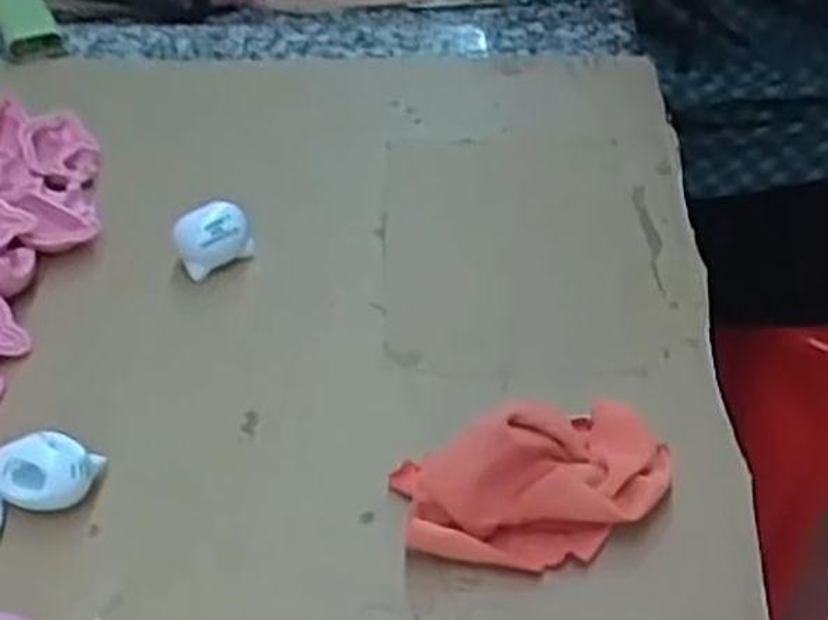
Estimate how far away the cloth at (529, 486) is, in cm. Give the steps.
Edges: (389, 488), (671, 482)
Physical span: about 7.7 cm
Span in pixels = sqrt((671 - 389)^2 + (488 - 482)^2) = 282 px
Focal length: about 1090 px
Distance = focal length * physical span / span in pixels = 1090 * 7.7 / 282 = 29.8 cm
